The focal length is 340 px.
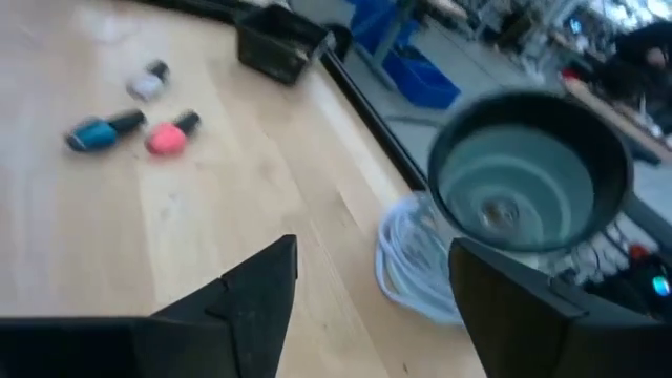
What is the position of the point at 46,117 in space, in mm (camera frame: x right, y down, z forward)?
(-235, -61, 271)

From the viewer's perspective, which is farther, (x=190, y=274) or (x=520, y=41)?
(x=520, y=41)

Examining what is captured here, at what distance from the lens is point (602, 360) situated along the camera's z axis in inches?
1.98

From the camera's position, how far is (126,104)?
12.57 inches

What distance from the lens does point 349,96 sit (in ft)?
1.736

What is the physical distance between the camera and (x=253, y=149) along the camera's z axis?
35.4cm

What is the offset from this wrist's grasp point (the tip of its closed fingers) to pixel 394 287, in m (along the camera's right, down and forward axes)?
(0.041, 0.067, 0.195)

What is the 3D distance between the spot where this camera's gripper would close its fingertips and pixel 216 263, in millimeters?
175

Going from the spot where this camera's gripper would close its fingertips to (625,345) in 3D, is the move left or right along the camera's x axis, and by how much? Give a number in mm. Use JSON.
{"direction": "right", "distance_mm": 30}

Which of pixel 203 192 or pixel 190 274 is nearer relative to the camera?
pixel 190 274

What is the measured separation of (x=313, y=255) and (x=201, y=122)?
0.597 feet

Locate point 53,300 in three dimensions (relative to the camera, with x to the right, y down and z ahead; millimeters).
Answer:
(-162, 62, 191)

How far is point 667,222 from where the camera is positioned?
5.781 feet

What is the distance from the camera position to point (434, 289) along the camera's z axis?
11.15 inches

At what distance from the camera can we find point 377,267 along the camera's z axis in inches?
12.24

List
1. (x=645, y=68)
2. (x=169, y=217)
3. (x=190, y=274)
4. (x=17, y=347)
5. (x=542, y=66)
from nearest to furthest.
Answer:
1. (x=17, y=347)
2. (x=190, y=274)
3. (x=169, y=217)
4. (x=645, y=68)
5. (x=542, y=66)

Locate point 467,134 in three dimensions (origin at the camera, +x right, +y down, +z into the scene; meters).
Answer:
(0.096, -0.042, 0.248)

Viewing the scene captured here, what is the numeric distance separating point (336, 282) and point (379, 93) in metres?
2.726

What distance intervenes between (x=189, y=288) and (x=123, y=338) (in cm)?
21.5

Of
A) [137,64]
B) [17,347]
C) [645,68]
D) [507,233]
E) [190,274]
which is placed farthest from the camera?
[645,68]

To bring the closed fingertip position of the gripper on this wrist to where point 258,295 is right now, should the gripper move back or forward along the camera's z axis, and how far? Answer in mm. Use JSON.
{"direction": "back", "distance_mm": 40}

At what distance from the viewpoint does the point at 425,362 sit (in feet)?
0.879

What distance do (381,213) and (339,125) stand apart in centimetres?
15.5

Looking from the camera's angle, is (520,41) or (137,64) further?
(520,41)

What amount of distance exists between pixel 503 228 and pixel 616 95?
8.352 ft

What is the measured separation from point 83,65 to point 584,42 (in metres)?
5.657

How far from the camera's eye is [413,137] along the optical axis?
8.299 ft
